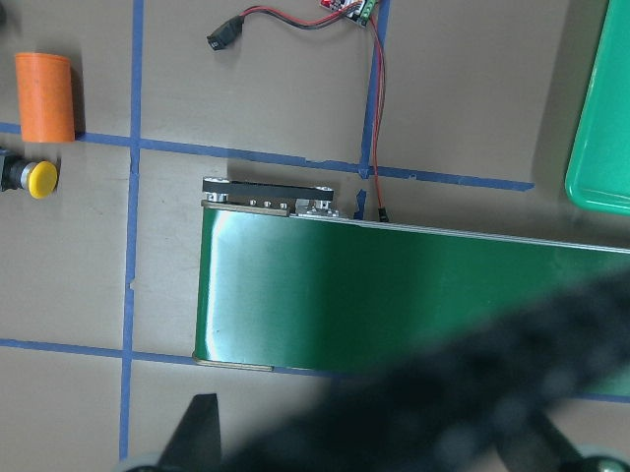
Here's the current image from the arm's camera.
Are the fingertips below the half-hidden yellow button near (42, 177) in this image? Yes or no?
yes
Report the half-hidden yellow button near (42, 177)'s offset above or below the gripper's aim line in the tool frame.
up by 0.084 m
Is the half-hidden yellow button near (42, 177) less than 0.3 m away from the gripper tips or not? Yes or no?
no
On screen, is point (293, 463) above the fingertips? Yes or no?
no
